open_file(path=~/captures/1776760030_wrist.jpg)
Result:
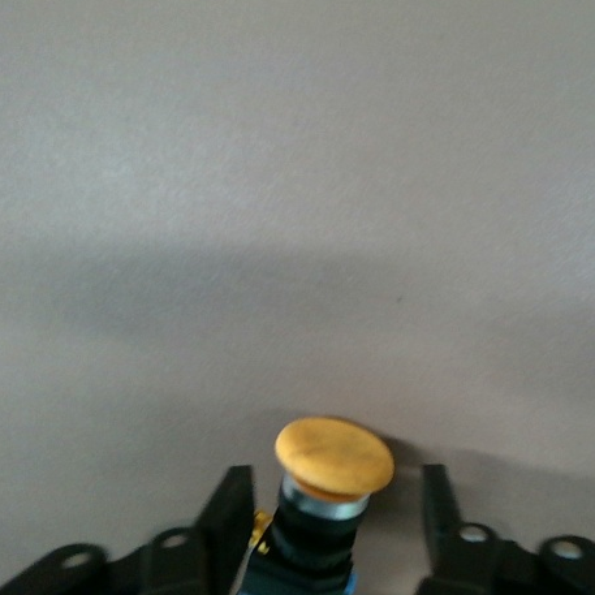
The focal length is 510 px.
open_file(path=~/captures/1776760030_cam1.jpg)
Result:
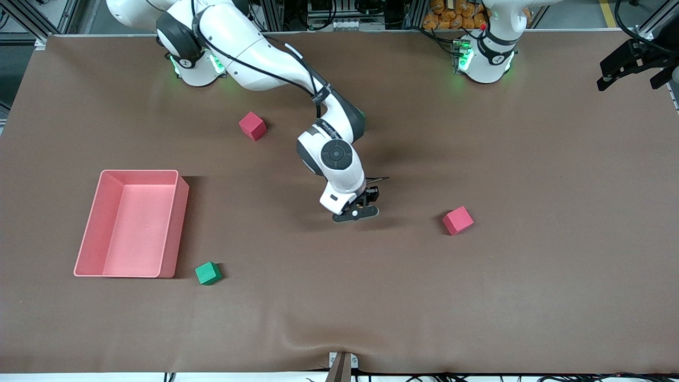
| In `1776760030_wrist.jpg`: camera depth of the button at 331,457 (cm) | 15.5 |
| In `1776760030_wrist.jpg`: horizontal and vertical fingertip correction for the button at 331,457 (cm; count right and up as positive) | [-0.1, 1.4] |
